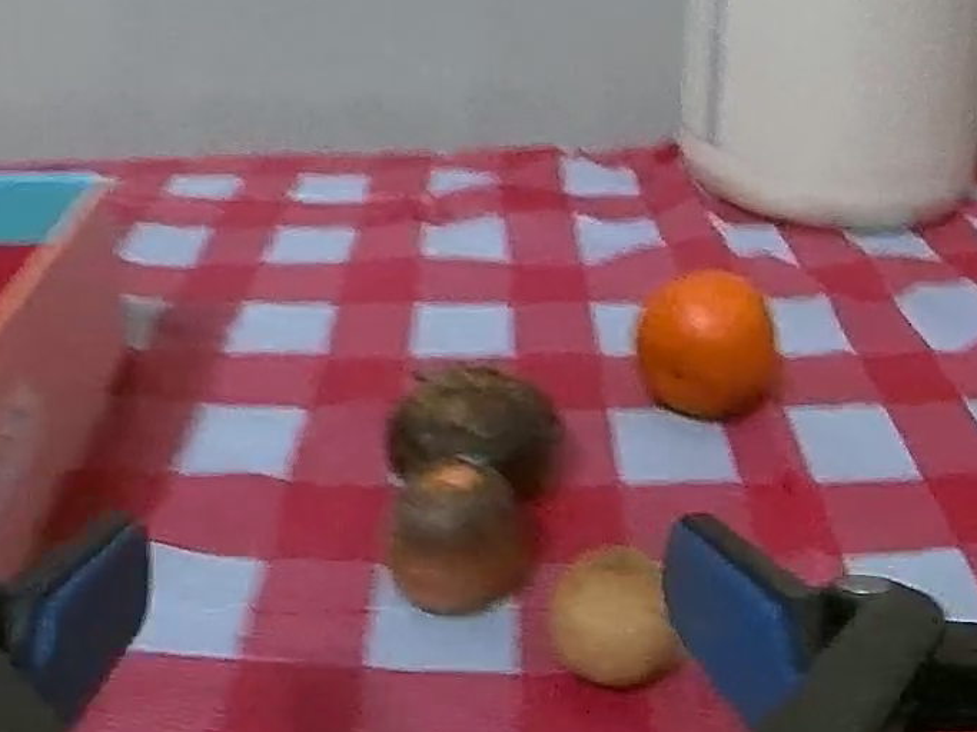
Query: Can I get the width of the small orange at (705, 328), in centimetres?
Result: 3.7 centimetres
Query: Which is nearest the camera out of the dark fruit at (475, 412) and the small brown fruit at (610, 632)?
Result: the small brown fruit
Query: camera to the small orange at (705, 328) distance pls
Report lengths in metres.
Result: 0.266 metres
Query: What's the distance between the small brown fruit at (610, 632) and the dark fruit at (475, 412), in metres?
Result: 0.071 metres
